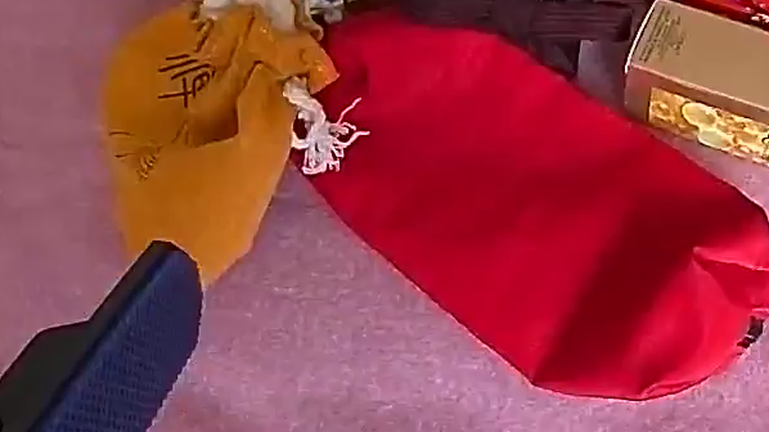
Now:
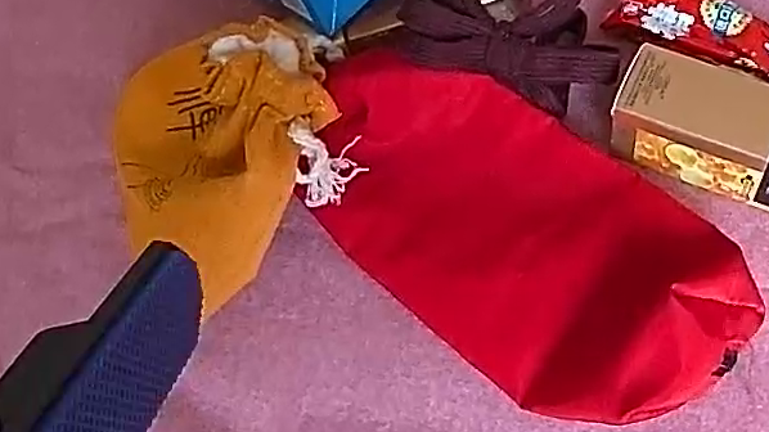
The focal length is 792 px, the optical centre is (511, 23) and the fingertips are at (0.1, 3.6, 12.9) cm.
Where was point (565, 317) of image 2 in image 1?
[578, 287]
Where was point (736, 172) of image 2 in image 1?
[757, 132]
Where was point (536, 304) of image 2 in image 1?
[547, 273]
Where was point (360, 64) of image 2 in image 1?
[360, 23]
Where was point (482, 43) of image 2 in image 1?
out of view
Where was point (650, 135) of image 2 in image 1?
[665, 94]
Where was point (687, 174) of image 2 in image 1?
[705, 135]
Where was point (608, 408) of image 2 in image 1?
[626, 383]
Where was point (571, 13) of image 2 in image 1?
out of view
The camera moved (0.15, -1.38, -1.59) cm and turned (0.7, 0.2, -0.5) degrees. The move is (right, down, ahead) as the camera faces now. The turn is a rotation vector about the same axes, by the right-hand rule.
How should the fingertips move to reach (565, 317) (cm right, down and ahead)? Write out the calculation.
Match in image 1: (578, 287)
Lens distortion: too large to triangulate
Estimated depth ≈ 27.4 cm
Right of the camera ≈ 2.0 cm
Down from the camera ≈ 10.7 cm
Offset = (right, down, depth) - fingertips = (2.0, 10.7, 27.4) - (0.1, 3.6, 12.9) = (1.9, 7.1, 14.5) cm
Between the fingers? no
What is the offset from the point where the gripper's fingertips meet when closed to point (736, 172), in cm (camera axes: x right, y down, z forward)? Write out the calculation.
Match in image 1: (757, 132)
Lens distortion: too large to triangulate
Estimated depth ≈ 29.7 cm
Right of the camera ≈ 8.8 cm
Down from the camera ≈ 5.8 cm
Offset = (right, down, depth) - fingertips = (8.8, 5.8, 29.7) - (0.1, 3.6, 12.9) = (8.7, 2.2, 16.8) cm
Between the fingers? no
